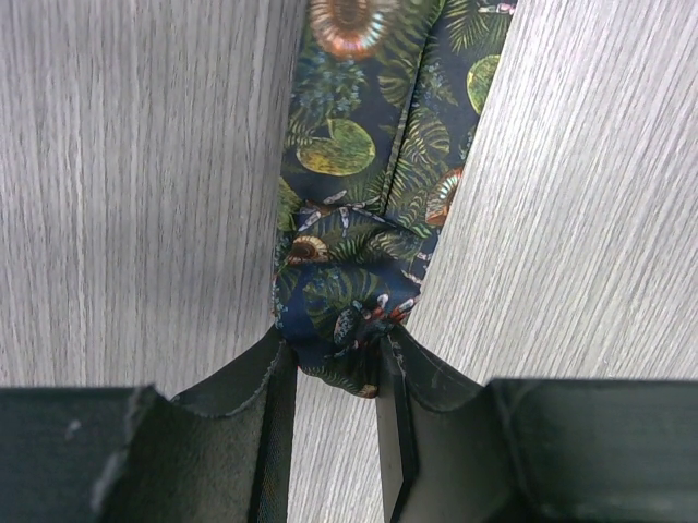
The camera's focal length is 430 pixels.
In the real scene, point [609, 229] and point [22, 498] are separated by 177mm, point to point.
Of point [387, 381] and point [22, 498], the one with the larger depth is point [387, 381].
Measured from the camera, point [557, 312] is 168mm away.
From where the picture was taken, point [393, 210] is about 132mm away.
